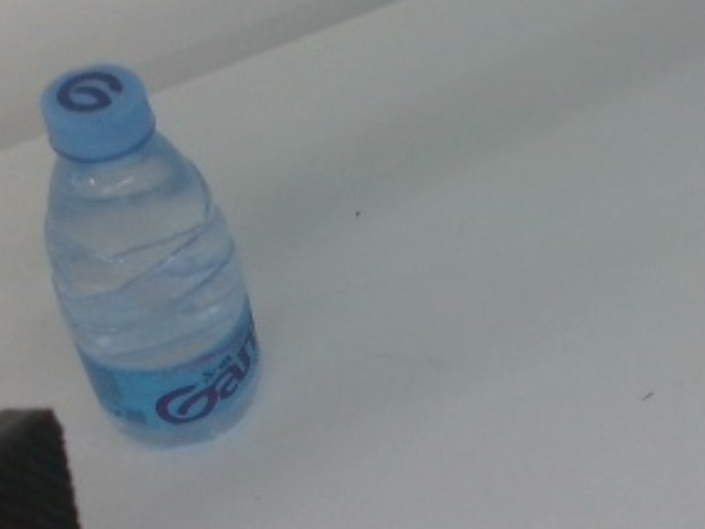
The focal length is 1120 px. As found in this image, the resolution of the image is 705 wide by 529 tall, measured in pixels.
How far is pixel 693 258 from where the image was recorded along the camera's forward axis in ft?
1.68

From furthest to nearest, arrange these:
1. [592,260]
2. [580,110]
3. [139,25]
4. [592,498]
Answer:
[139,25] → [580,110] → [592,260] → [592,498]

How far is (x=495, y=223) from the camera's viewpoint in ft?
1.76

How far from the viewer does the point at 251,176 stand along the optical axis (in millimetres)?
575

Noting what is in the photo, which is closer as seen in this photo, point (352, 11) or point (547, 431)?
point (547, 431)

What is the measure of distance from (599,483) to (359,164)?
0.21 m

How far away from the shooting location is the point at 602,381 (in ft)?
1.55

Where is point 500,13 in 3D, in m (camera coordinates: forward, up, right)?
(0.640, 0.146, 0.086)

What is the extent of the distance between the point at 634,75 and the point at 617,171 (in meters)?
0.07

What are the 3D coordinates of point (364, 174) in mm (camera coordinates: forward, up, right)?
(568, 46, 6)

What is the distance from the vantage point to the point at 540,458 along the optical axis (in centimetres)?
45.4

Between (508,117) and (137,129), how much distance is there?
0.890 feet

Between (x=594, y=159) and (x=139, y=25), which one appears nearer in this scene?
(x=594, y=159)

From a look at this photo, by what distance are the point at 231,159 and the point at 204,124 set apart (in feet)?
0.11

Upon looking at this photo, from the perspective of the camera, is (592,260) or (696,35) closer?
(592,260)

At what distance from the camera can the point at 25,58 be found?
63.3cm

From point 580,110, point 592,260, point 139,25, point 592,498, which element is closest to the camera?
point 592,498

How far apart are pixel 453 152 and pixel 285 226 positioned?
0.312ft

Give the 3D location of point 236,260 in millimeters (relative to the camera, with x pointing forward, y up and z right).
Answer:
(435, 2, -44)

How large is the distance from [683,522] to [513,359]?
10.0 centimetres

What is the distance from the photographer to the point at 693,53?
1.970ft

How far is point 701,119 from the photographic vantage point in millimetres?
568

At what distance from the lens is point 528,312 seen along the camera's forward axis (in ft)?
1.64
